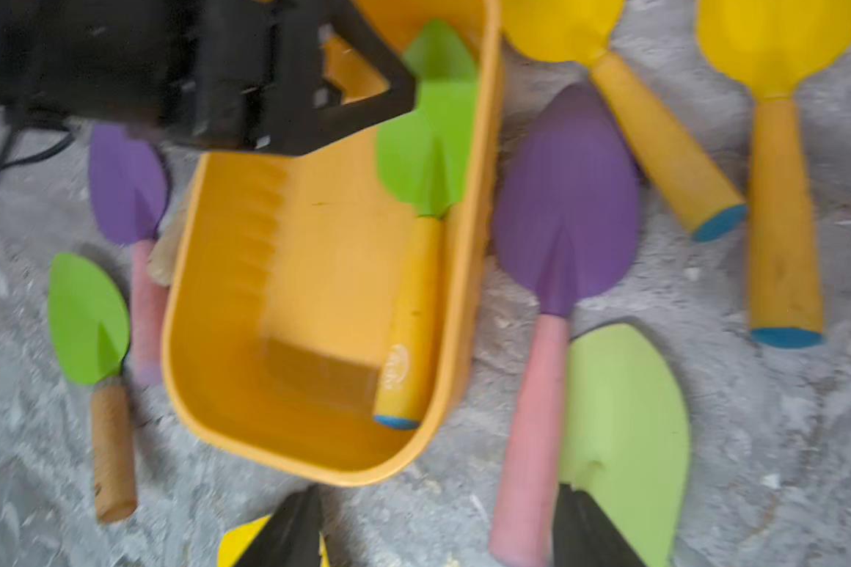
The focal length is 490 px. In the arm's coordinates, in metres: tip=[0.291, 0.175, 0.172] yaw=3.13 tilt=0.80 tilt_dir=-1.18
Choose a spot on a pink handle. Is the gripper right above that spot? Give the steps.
Pink handle: at (536, 430)
Where the gripper would land: (561, 438)
Gap right in the image ≈ -0.010 m
Gap up in the image ≈ 0.003 m
Image right, in the arm's axes = (cos(yaw), sin(yaw)) = (cos(3.13), sin(3.13)) = (-1.000, 0.012)
Image up, in the arm's axes = (-sin(yaw), cos(yaw)) = (-0.012, -1.000)
Move = gap right · image right + gap up · image up = -0.010 · (-1.000, 0.012) + 0.003 · (-0.012, -1.000) = (0.010, -0.003) m
Target = tip + move = (0.291, 0.175) + (0.010, -0.003) = (0.301, 0.172) m
Distance to move = √(0.010² + (-0.003)²) = 0.010 m
Lined up (within 0.02 m)? 0.010 < 0.02, so yes
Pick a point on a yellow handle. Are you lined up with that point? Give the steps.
Yellow handle: at (702, 195)
Where the gripper would land: (561, 438)
Gap right in the image ≈ 0.068 m
Gap up in the image ≈ 0.098 m
Image right, in the arm's axes = (cos(yaw), sin(yaw)) = (cos(3.13), sin(3.13)) = (-1.000, 0.012)
Image up, in the arm's axes = (-sin(yaw), cos(yaw)) = (-0.012, -1.000)
Move = gap right · image right + gap up · image up = 0.068 · (-1.000, 0.012) + 0.098 · (-0.012, -1.000) = (-0.069, -0.097) m
Target = tip + move = (0.291, 0.175) + (-0.069, -0.097) = (0.222, 0.078) m
Distance to move = √((-0.069)² + (-0.097)²) = 0.119 m
Lined up (within 0.02 m)? 0.119 ≥ 0.02, so no
